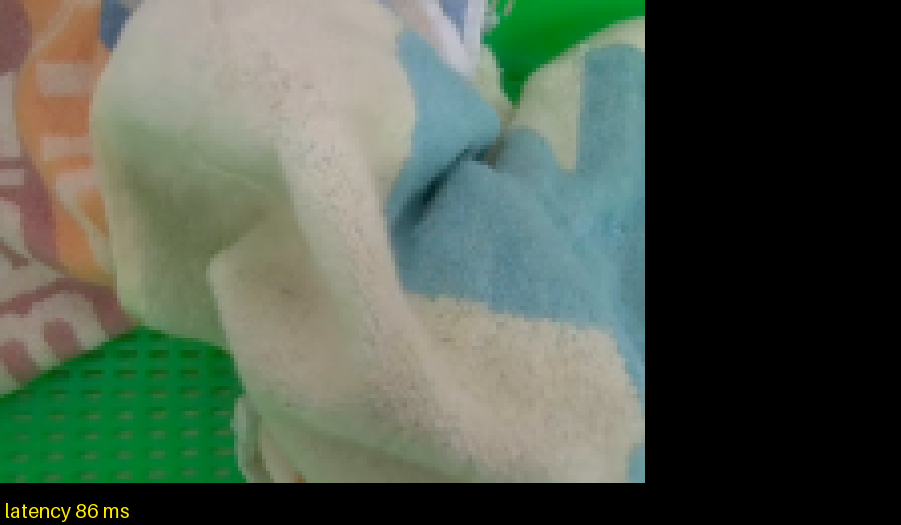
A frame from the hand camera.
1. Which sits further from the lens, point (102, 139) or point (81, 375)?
point (81, 375)
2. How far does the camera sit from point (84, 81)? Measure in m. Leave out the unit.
0.192
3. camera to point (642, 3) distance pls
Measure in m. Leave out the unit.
0.228
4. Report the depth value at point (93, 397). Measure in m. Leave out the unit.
0.202
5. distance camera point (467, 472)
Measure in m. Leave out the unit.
0.108
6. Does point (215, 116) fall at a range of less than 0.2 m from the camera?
yep
